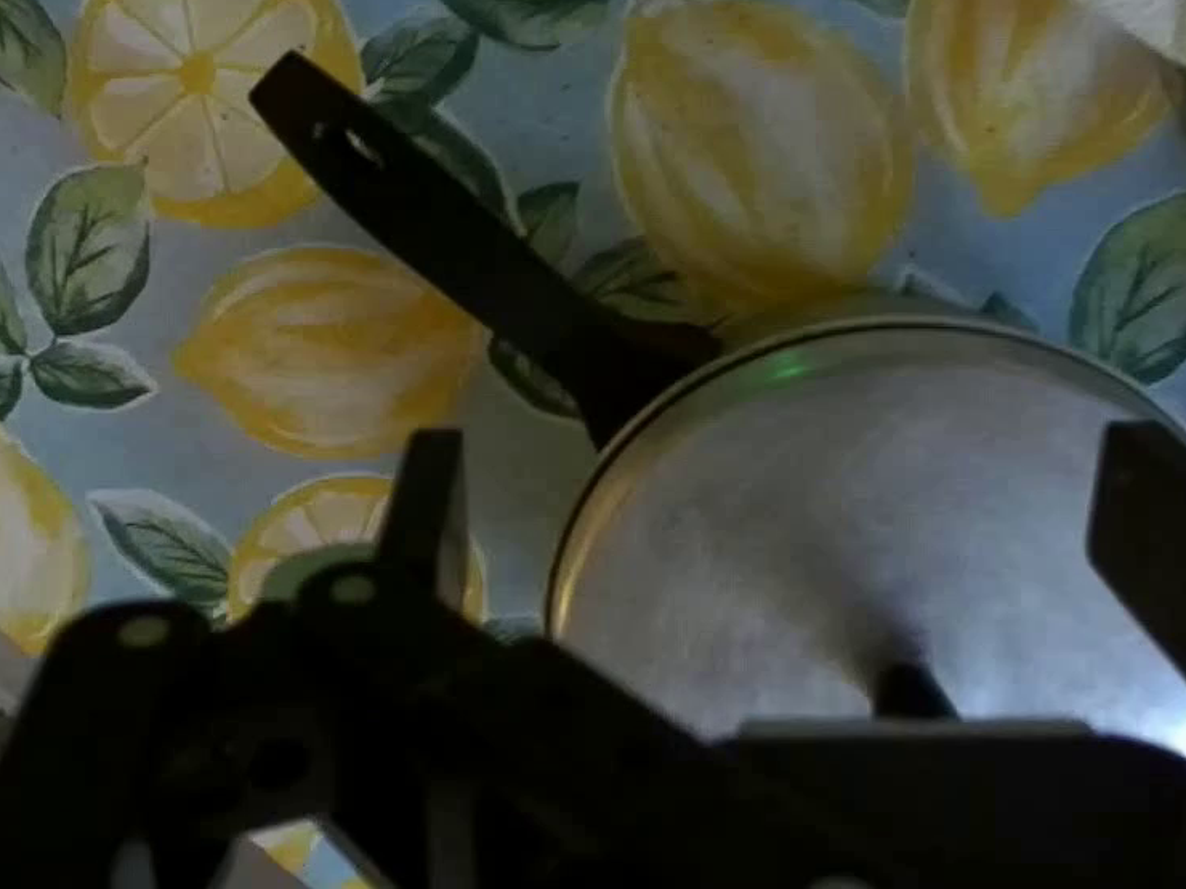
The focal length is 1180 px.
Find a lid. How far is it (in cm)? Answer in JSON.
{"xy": [826, 534], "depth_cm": 24.5}
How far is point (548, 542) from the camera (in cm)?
33.8
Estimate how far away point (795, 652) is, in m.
0.253
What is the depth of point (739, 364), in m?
0.247
